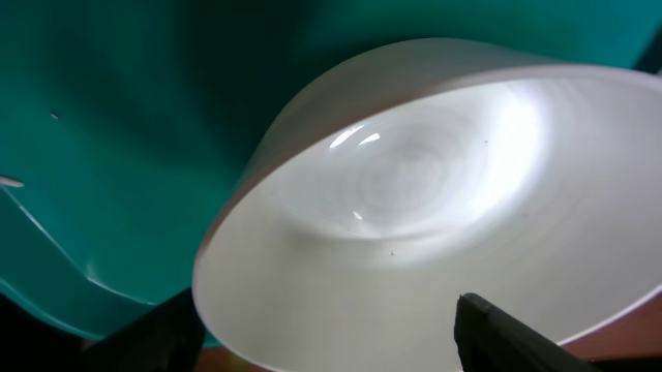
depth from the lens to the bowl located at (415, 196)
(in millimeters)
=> Depth: 114 millimeters.
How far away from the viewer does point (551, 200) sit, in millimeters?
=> I'd say 102 millimeters.
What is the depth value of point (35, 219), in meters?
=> 0.119 meters or so.
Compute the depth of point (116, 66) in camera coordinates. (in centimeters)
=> Somewhere near 8.7 centimeters.
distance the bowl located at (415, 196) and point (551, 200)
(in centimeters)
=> They're about 4.1 centimeters apart.
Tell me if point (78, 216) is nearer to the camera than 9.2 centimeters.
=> no
